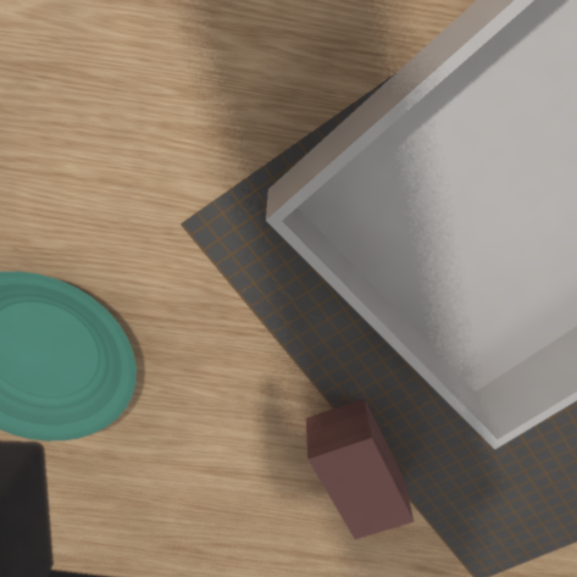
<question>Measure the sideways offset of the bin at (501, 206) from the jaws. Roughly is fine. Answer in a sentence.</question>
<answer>Relative to the jaws, the side-to-side position of the bin at (501, 206) is 13 cm right.</answer>
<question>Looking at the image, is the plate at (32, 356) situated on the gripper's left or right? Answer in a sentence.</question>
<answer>The plate at (32, 356) is positioned to the gripper's left.</answer>
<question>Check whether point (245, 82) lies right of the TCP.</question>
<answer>no</answer>
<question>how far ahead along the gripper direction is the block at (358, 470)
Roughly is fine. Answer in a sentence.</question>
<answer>The remaining forward travel before the fingers are even with the block at (358, 470) is 29 cm.</answer>
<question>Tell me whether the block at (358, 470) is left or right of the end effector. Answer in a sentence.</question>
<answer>Horizontally, the block at (358, 470) is offset from the gripper to the right.</answer>
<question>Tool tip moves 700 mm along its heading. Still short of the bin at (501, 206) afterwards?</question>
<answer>no</answer>
